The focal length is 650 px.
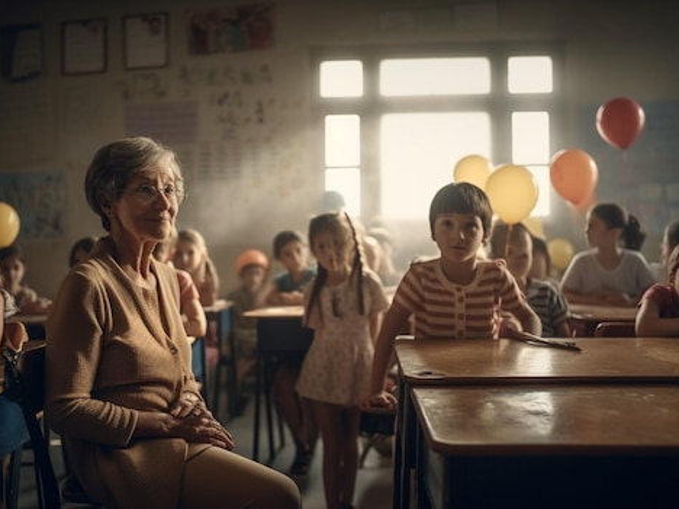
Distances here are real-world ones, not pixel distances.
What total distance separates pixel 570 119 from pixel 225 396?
3.62m

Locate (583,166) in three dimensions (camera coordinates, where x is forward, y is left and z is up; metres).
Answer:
(4.38, -1.62, 0.59)

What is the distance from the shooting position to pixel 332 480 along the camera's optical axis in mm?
2438

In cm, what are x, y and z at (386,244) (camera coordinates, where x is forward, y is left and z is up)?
(465, -33, 7)

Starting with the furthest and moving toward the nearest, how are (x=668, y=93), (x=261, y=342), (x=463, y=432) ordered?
(x=668, y=93) → (x=261, y=342) → (x=463, y=432)

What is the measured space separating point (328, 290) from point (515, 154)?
3.32m

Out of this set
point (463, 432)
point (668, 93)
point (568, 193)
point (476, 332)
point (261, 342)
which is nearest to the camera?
point (463, 432)

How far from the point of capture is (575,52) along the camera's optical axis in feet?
17.8

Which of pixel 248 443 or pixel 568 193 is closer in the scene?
pixel 248 443

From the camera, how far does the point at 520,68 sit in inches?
216

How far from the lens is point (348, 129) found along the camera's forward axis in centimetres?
558

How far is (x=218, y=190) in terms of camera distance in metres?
5.54

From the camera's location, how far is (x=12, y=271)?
170 inches

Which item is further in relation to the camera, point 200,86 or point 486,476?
point 200,86

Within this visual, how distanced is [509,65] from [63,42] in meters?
3.86

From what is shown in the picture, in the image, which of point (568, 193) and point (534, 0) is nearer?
point (568, 193)

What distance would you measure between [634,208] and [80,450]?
5.06 meters

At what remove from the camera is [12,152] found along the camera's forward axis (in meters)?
5.71

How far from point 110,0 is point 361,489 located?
472 centimetres

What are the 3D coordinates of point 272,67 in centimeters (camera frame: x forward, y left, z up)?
(550, 57, 158)

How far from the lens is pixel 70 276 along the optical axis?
1.33 m

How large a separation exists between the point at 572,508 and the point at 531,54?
5.03m

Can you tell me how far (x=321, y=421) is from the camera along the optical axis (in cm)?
263
